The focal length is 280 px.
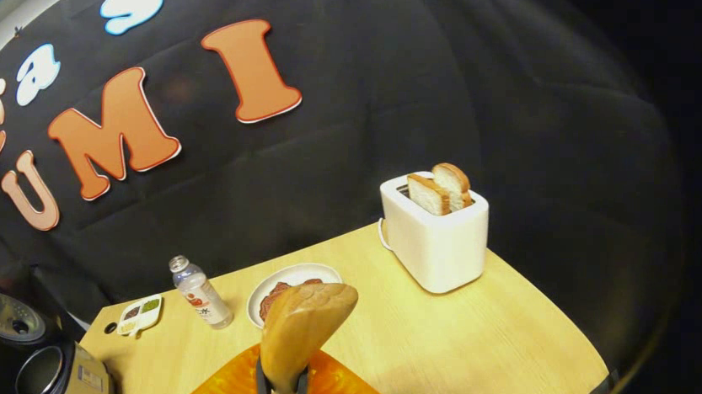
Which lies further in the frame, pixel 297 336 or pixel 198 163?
pixel 198 163

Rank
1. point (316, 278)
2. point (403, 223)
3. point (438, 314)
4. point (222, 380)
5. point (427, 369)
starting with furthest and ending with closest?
point (316, 278) > point (403, 223) > point (438, 314) > point (427, 369) > point (222, 380)

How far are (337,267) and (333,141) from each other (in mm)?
340

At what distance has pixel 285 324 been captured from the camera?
0.283 ft

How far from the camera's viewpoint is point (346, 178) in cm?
70.4

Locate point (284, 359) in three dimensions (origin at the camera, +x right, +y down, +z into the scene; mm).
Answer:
(-22, 73, 87)

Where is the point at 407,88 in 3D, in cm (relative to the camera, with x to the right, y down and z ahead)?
(16.3, -31.6, 64.5)

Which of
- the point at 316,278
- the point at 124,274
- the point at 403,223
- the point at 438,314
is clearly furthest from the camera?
the point at 124,274

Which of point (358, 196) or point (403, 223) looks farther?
point (358, 196)

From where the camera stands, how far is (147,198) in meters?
0.57

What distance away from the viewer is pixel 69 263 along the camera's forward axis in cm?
53.5

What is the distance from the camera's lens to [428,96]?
663mm

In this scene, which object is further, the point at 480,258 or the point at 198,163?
the point at 198,163

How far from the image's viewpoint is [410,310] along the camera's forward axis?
0.41m

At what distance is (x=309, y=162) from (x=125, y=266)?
70.3cm

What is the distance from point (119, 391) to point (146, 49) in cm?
93.3

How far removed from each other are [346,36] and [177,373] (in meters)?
0.93

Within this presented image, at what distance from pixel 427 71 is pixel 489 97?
17.7 cm

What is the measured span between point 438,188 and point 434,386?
316 mm

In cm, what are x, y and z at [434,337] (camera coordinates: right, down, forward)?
(14.2, 22.9, 34.6)

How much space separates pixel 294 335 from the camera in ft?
0.29

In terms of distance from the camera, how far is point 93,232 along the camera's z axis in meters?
0.54

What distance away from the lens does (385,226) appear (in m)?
0.70
